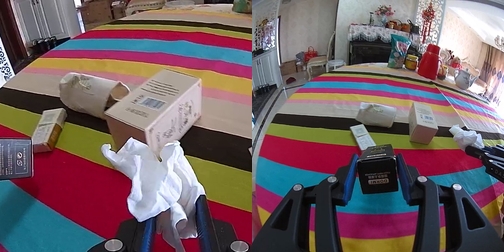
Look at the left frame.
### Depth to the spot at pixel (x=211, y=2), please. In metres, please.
1.927 m

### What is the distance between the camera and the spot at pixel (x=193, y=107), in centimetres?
24.0 cm

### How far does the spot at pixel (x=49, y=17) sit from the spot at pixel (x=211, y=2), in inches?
83.4 in

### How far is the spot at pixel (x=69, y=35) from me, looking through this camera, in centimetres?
301.9 cm

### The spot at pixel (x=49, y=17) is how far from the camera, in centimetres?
283.1 cm

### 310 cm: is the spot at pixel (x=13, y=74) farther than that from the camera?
no

